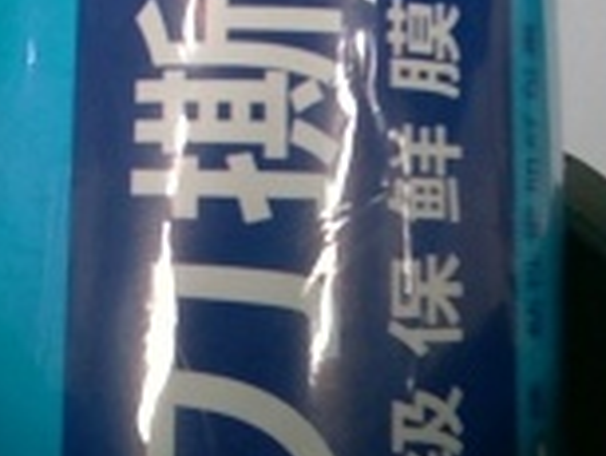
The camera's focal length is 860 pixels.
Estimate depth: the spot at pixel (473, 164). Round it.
Looks like 7 cm.
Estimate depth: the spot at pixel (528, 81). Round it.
Looks like 7 cm.
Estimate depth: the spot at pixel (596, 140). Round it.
Looks like 24 cm.
